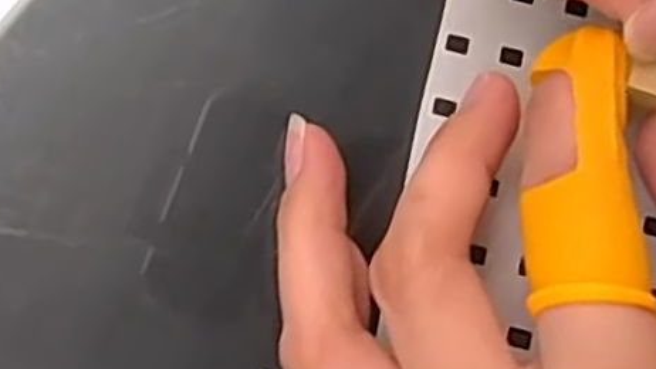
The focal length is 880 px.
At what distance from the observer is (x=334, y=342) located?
6.37 inches

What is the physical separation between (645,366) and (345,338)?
4.9 centimetres

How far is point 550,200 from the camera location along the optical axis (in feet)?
0.497

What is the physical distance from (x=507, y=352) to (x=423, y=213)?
0.087 feet

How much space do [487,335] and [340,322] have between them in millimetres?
26

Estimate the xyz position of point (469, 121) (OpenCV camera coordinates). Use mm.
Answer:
(26, -12, 173)

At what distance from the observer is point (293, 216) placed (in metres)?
0.169

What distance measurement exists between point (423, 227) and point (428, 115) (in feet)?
0.142

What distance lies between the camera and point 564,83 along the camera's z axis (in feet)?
0.535

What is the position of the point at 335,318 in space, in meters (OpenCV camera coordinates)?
(0.001, 0.024, 0.164)

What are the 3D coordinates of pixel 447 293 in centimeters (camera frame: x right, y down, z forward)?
(2.0, 1.8, 15.5)

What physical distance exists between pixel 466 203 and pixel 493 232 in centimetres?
3.2

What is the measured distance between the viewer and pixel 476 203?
0.542 ft

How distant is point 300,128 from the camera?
17.7 cm

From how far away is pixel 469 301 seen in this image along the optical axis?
0.156 m

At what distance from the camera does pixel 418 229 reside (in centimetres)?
15.8

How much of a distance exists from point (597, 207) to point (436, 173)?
0.029 meters

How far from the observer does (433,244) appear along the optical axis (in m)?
0.158
